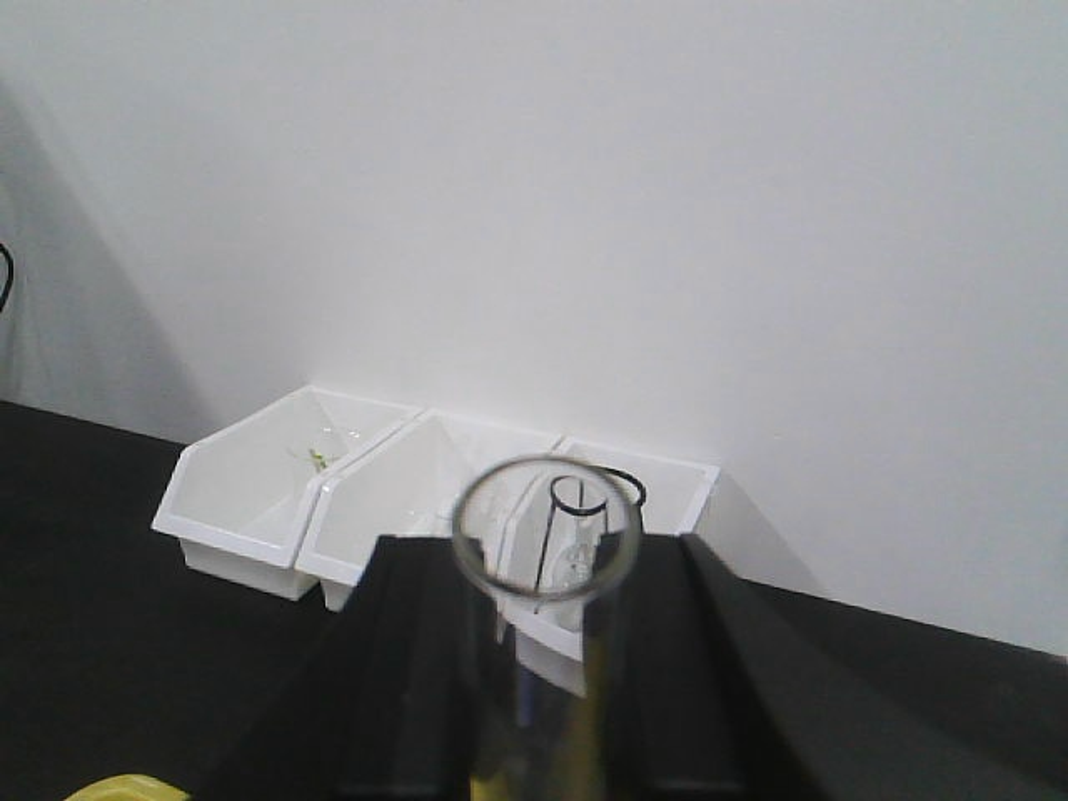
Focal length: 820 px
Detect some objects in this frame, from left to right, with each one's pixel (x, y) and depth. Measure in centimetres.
1. white plastic bin: [239, 501], 85.4 cm
2. white plastic bin: [411, 484], 85.0 cm
3. white plastic bin: [680, 493], 78.7 cm

